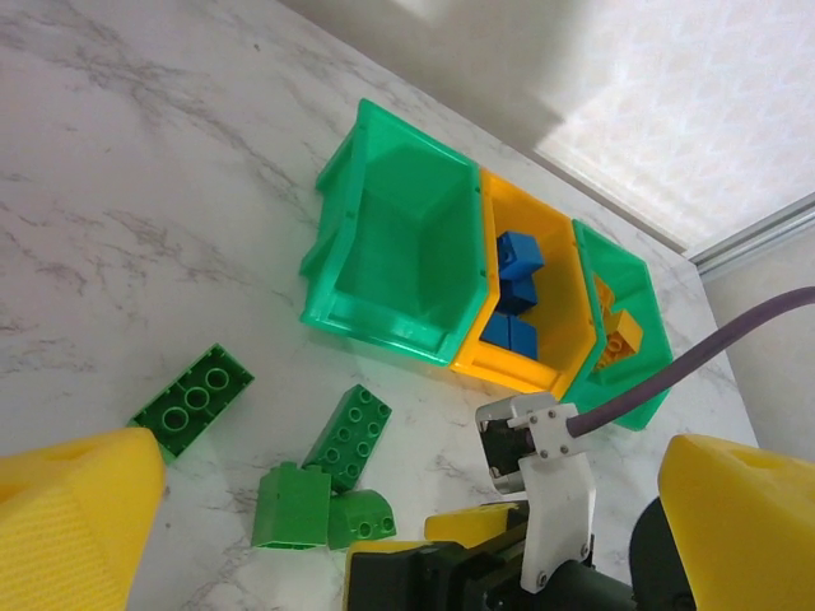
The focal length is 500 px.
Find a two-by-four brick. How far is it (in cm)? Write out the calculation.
Position in the image: (349, 438)
Endpoints: (326, 426), (371, 453)
Apparent size = √((371 - 326)² + (453 - 426)²) = 52 px
True size ≈ 3.4 cm
Depth = focal length · true size / apparent size = 500 · 3.4 / 52 = 32.7 cm
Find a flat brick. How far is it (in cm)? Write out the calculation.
Position in the image: (192, 401)
Endpoints: (173, 382), (212, 420)
Apparent size = √((212 - 173)² + (420 - 382)²) = 54 px
True size ≈ 3.0 cm
Depth = focal length · true size / apparent size = 500 · 3.0 / 54 = 27.8 cm
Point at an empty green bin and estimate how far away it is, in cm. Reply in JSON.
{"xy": [401, 242], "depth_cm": 45.4}
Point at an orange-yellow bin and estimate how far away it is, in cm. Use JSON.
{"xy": [560, 351], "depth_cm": 44.9}
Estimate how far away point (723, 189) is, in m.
0.758
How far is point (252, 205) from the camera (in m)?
0.382
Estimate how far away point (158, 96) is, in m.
0.377
